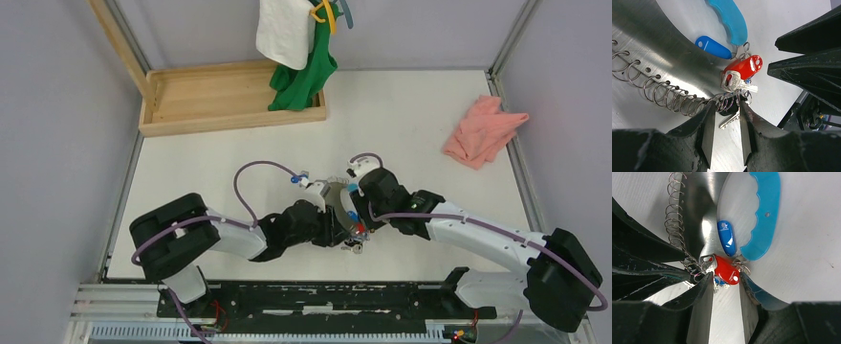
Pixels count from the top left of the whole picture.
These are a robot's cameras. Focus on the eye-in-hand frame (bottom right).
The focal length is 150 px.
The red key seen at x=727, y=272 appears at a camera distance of 195 mm.
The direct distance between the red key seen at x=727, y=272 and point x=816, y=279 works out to 124 mm.
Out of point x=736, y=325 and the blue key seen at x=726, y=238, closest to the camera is the blue key seen at x=726, y=238.
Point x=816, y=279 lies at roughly 206 mm from the camera.
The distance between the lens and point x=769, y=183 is 178 mm.
